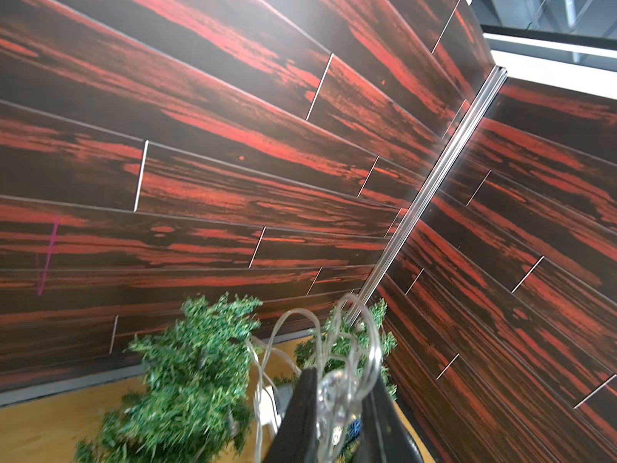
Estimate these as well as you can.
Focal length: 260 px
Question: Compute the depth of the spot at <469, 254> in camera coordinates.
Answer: 0.698 metres.

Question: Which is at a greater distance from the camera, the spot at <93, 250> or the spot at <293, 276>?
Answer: The spot at <293, 276>.

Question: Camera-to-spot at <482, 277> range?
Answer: 0.666 metres.

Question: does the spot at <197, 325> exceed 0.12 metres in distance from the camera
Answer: Yes.

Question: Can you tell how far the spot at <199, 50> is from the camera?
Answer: 0.363 metres.

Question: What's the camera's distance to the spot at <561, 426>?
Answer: 0.516 metres.

